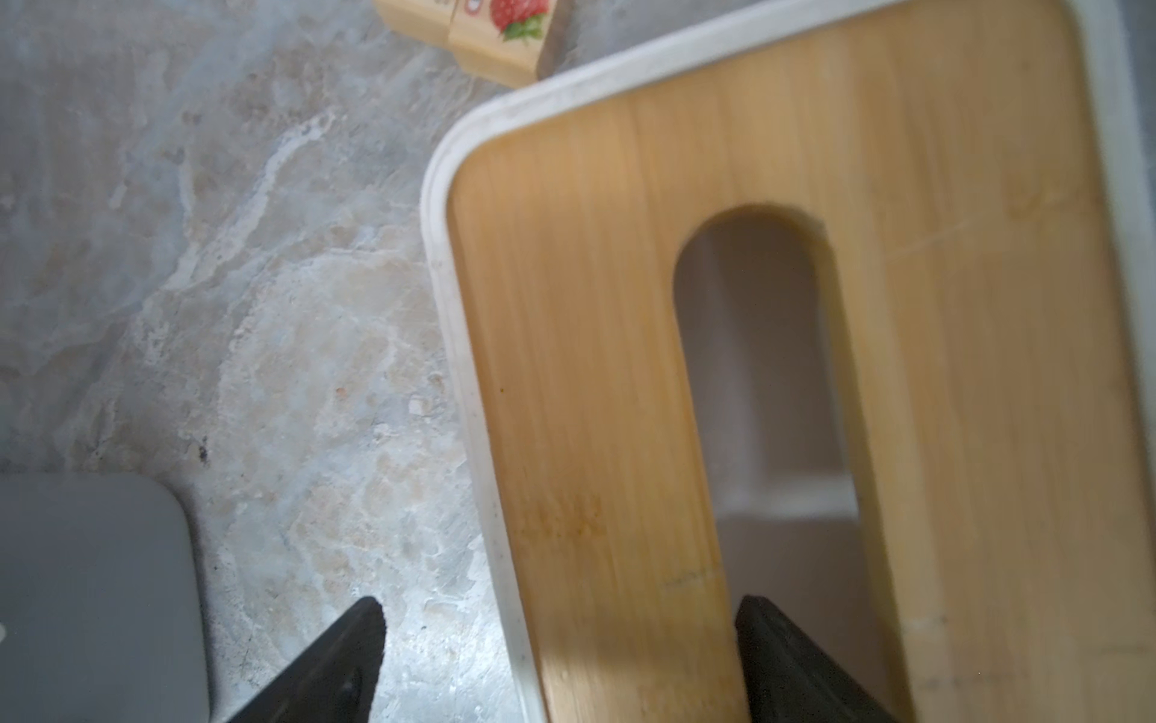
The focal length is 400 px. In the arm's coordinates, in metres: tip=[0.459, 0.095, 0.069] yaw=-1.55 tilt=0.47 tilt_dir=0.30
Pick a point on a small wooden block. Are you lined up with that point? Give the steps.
Small wooden block: pixel (503, 34)
Going straight down, the gripper lands at: (582, 528)
Error right in the image ≈ -0.025 m
Error up in the image ≈ 0.155 m
Image right, in the arm's axes = (cos(yaw), sin(yaw)) = (cos(-1.55), sin(-1.55)) = (0.021, -1.000)
Image up, in the arm's axes = (-sin(yaw), cos(yaw)) = (1.000, 0.021)
Move = error right × image right + error up × image up = -0.025 × (0.021, -1.000) + 0.155 × (1.000, 0.021) = (0.154, 0.028) m
Goal = tip + move = (0.459, 0.095) + (0.154, 0.028) = (0.613, 0.123) m
Length of the move = √(0.154² + 0.028²) = 0.157 m
Lined up (within 0.02 m)? 0.157 ≥ 0.02, so no
